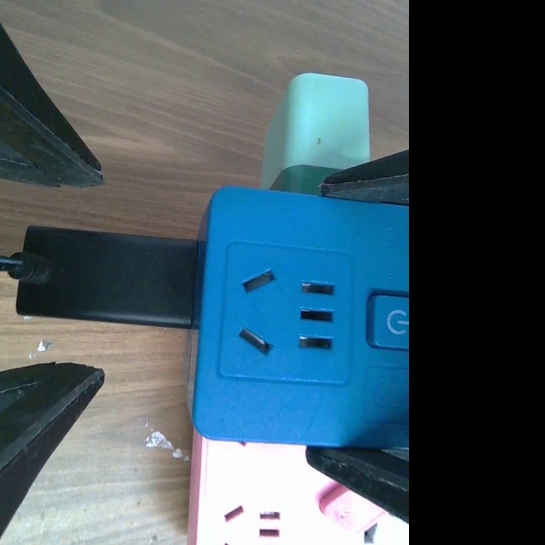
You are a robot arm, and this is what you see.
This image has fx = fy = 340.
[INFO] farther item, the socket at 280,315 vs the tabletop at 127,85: The tabletop
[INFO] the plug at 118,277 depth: 3.7 inches
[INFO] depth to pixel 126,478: 6.0 inches
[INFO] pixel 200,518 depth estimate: 5.1 inches
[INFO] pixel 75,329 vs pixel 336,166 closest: Pixel 336,166
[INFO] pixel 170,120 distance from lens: 6.8 inches
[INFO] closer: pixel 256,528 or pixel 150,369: Pixel 256,528
